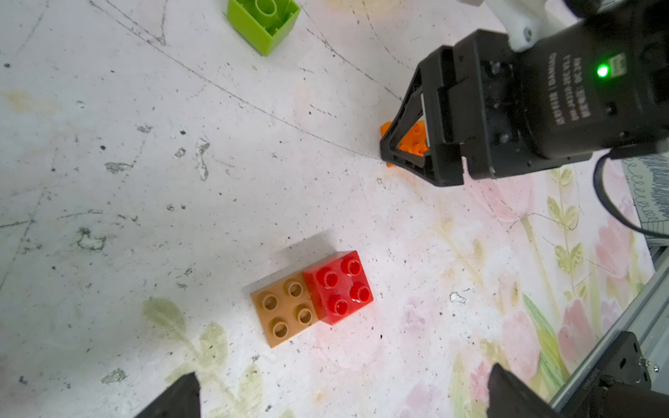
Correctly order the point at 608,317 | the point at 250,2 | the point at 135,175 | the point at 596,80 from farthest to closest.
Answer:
the point at 608,317
the point at 250,2
the point at 135,175
the point at 596,80

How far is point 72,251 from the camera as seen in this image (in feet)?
0.500

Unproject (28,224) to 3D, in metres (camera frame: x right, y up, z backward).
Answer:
(-0.144, -0.007, -0.148)

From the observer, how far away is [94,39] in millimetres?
170

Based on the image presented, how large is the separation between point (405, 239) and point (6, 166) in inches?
9.10

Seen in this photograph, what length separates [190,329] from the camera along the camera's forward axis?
0.550 ft

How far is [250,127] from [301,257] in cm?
8.5

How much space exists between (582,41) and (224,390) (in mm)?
237

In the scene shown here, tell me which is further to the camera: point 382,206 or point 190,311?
point 382,206

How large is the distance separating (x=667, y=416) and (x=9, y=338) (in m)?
0.445

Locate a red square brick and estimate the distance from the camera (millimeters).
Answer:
[339,285], 177 millimeters

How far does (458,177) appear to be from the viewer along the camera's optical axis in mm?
171

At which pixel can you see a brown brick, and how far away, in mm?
[286, 315], 180 mm

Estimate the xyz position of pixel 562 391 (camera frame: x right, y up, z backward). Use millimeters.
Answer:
(229, -171, -287)

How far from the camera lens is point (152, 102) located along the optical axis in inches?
6.98

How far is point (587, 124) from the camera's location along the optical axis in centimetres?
12.5

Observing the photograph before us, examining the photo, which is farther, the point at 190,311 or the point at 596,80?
the point at 190,311

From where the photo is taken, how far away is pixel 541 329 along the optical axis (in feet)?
0.949

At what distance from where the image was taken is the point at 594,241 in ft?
1.151
